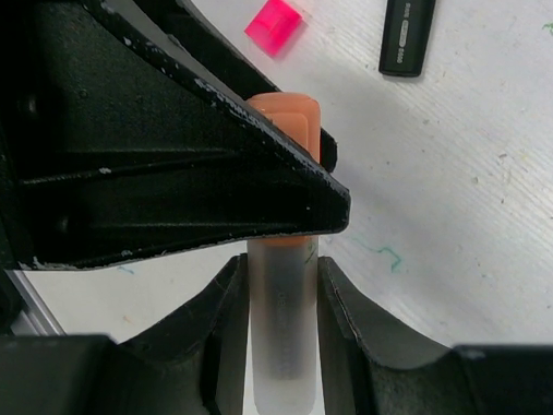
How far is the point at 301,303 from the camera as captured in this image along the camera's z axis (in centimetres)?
13.9

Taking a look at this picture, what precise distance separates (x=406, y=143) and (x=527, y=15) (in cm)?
9.0

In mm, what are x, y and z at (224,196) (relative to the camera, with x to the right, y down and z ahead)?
(-13, -3, 111)

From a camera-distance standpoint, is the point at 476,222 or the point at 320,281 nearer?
the point at 320,281

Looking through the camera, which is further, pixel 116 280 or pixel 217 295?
pixel 116 280

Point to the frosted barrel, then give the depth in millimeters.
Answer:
(281, 352), 143 millimeters

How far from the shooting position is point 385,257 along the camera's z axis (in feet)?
0.814

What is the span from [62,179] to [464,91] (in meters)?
0.209

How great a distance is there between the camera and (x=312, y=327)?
0.144m

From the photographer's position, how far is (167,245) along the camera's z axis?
0.112 meters

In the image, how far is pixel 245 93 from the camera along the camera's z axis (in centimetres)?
14.1

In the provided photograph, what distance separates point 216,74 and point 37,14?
60 millimetres

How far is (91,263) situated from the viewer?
108mm

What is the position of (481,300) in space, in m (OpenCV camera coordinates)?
(0.110, 0.050, 0.228)

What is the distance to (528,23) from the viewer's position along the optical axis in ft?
0.713

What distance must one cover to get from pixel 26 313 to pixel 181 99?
34.9 centimetres

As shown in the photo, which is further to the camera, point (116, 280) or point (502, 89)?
point (116, 280)

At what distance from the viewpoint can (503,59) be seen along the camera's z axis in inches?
8.76
